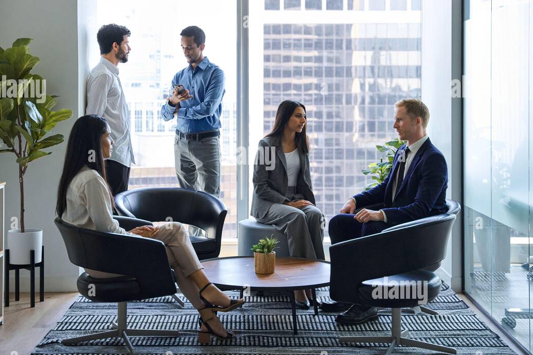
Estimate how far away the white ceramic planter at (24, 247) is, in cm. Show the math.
Edges: (25, 229), (25, 265)
Physical size ~ 25.1 cm
Size in pixels = 265 - 229 = 36 px
Focal length ~ 650 px
Depth = focal length * physical size / size in pixels = 650 * 25.1 / 36 = 453.2 cm
